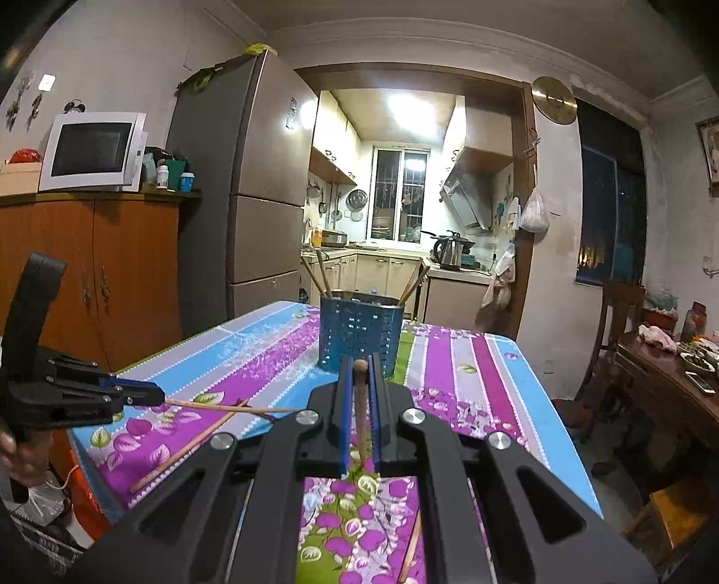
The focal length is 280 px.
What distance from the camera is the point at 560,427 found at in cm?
33.3

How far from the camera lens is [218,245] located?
99.3cm

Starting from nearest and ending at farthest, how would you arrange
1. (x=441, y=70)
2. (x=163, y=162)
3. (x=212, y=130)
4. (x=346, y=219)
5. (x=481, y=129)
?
(x=163, y=162) < (x=212, y=130) < (x=441, y=70) < (x=481, y=129) < (x=346, y=219)

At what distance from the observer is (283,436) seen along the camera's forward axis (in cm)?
6.5

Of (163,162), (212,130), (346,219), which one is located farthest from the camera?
(346,219)

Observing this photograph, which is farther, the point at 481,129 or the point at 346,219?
the point at 346,219

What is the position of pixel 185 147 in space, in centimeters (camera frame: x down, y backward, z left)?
(-71.9, -97.4, 84.1)

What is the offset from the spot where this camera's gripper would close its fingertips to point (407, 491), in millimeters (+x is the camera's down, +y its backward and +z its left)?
(177, -117, -50)

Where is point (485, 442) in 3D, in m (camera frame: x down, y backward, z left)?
(0.038, -0.060, -0.033)

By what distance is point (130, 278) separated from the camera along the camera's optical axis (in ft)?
2.363

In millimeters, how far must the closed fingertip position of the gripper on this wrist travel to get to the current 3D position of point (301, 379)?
369

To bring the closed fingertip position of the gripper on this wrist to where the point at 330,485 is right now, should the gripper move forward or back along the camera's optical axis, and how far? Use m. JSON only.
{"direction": "forward", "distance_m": 0.119}

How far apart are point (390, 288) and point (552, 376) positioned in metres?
2.191

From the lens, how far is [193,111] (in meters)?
0.935

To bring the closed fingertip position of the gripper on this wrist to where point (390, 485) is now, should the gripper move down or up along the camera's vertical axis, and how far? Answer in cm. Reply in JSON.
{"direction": "down", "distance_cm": 17.3}

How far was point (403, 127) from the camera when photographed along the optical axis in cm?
283.9

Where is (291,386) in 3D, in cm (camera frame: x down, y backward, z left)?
(15.1, -44.0, 11.7)

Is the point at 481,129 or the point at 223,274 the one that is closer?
the point at 223,274

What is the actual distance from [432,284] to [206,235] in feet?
4.524

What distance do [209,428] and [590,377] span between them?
2.094m

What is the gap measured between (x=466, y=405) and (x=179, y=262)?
124.7 centimetres

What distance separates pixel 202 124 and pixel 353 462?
138.7 cm

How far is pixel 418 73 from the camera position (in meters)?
1.283

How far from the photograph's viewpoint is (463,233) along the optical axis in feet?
9.894

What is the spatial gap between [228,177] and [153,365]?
0.807 m

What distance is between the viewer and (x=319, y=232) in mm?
3257

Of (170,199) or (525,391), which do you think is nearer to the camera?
(525,391)
